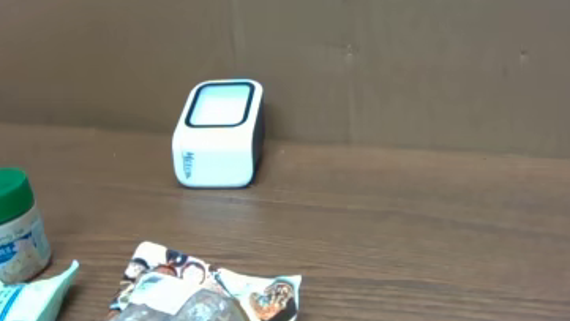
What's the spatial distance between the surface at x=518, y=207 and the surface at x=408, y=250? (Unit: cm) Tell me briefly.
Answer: Measured point to point, the surface at x=518, y=207 and the surface at x=408, y=250 are 13.3 cm apart.
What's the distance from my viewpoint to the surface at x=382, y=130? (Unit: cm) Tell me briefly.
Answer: The z-distance from the camera to the surface at x=382, y=130 is 64.1 cm.
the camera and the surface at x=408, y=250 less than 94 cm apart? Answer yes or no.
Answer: Yes.
